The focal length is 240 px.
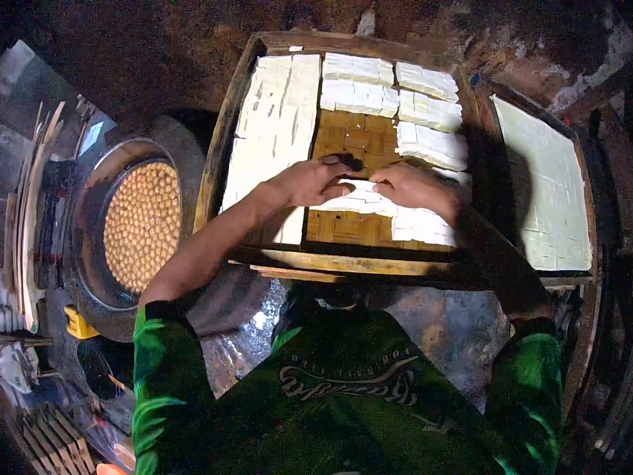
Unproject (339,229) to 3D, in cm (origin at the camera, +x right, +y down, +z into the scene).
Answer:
(4.3, -1.5, 46.3)

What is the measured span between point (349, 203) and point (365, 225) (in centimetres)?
5.4

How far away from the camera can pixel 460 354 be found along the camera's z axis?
1377 mm

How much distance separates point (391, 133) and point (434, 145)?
0.102 meters

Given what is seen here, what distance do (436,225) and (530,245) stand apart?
332mm

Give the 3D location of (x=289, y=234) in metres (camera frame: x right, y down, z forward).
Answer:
(-0.050, -0.005, 0.447)

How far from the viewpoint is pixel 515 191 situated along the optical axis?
18.33 inches

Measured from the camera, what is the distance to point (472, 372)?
1.370 meters

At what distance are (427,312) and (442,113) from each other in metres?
1.292

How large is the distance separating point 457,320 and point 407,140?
4.775 ft

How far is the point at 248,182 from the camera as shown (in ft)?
1.512

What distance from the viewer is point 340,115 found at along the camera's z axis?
0.500m

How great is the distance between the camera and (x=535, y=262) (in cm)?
45.9

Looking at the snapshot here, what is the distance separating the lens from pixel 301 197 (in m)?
0.370

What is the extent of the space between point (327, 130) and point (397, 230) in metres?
0.260

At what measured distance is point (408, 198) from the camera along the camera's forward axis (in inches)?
14.15

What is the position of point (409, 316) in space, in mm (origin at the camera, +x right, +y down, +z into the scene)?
(579, 488, 1383)

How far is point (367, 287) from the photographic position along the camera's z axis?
4.397 ft
